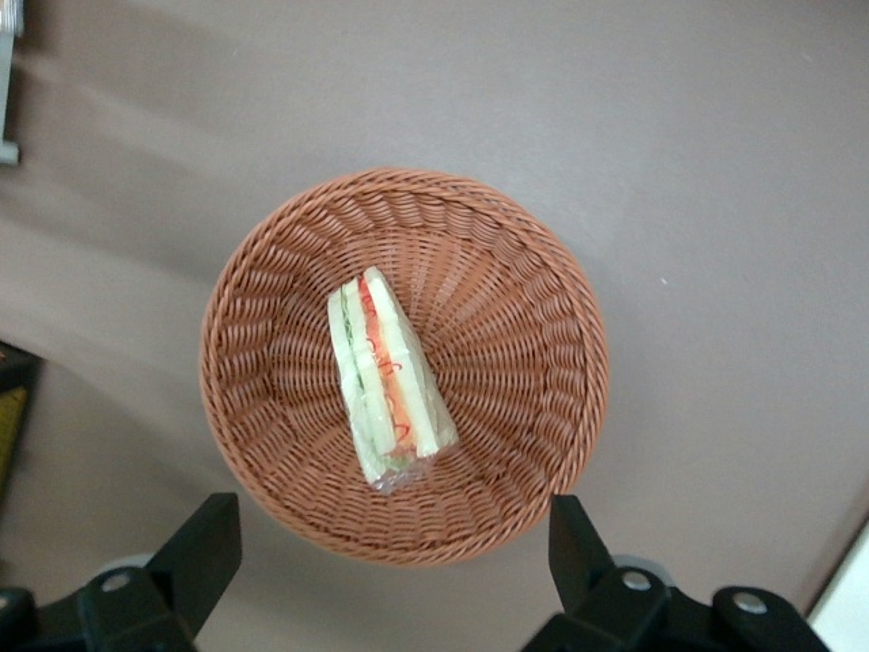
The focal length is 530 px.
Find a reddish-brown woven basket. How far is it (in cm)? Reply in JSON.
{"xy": [496, 298], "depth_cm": 40.1}
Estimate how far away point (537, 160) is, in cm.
39.4
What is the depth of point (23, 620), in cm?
9.7
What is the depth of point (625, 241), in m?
0.40
